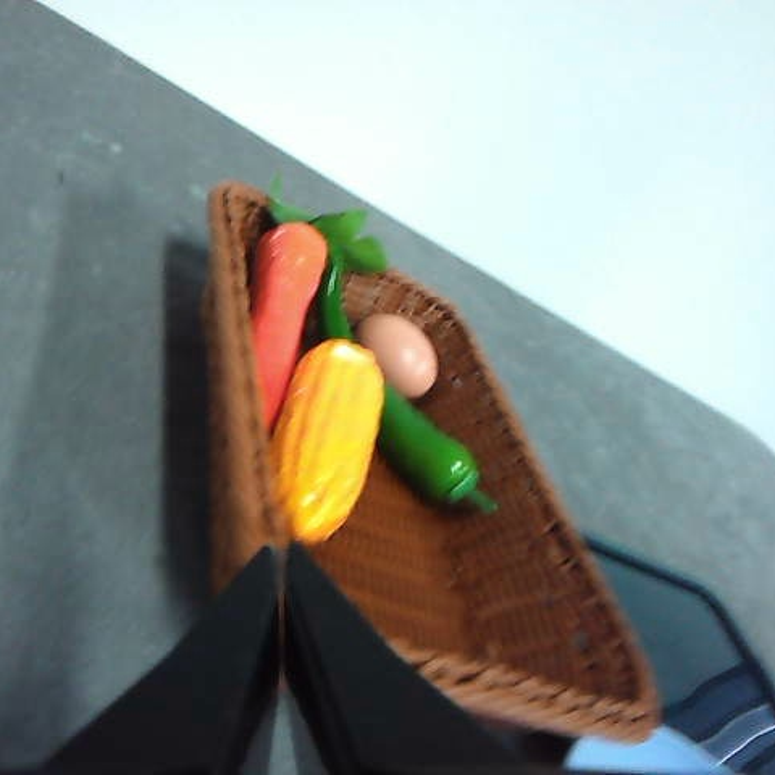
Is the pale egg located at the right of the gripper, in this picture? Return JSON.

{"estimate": true}

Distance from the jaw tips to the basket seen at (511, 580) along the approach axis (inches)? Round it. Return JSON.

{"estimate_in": 8}

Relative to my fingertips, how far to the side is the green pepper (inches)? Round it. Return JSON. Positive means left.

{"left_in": -3}

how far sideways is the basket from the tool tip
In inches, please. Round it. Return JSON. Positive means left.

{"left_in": -4}

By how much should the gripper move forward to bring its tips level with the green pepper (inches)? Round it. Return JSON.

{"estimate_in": 10}

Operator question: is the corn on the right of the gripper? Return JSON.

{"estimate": true}

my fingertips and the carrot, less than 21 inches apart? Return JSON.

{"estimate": true}

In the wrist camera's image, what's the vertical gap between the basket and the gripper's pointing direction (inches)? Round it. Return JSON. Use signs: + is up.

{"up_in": -6}

